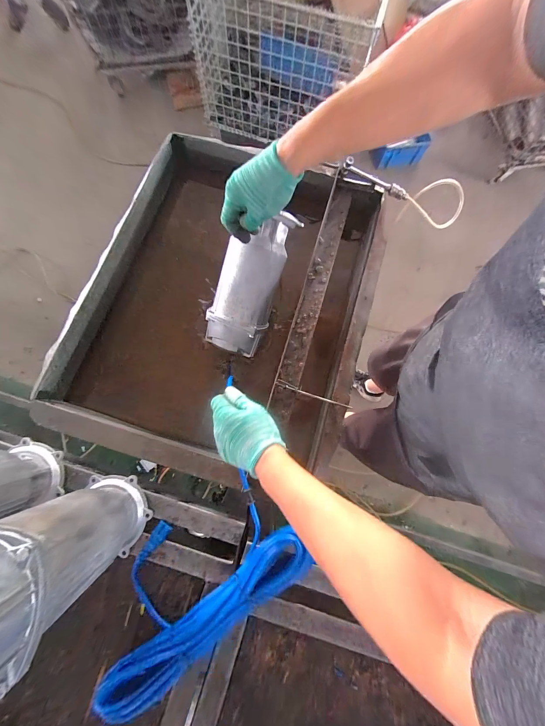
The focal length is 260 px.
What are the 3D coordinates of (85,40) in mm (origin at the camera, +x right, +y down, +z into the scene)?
(-1103, -1904, 1548)

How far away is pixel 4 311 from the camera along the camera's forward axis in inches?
49.85

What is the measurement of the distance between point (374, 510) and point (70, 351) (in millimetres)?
1320

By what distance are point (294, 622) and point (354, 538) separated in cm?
29.7

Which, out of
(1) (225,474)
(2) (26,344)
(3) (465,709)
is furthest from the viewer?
(2) (26,344)

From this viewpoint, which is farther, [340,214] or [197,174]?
[197,174]

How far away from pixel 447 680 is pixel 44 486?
575 mm

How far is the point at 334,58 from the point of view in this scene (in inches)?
47.04

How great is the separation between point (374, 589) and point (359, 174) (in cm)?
74.9

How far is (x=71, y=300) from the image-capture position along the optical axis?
1392mm

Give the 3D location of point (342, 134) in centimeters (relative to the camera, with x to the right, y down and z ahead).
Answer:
(8.3, -27.3, 31.3)

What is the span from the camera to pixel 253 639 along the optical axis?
43.2cm

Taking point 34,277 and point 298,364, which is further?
point 34,277

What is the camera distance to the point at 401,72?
27.9 centimetres

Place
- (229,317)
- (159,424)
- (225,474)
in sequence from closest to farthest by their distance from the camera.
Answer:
(225,474), (229,317), (159,424)

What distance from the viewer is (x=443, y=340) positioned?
1.149 ft

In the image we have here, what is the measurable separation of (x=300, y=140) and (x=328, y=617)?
702 mm

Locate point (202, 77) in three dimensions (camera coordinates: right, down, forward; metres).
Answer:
(-0.366, -1.502, 1.380)

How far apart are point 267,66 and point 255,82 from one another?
0.299ft

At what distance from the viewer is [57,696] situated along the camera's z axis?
422 mm

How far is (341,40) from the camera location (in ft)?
3.752

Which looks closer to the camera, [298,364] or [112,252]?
[298,364]

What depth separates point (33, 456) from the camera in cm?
45.6
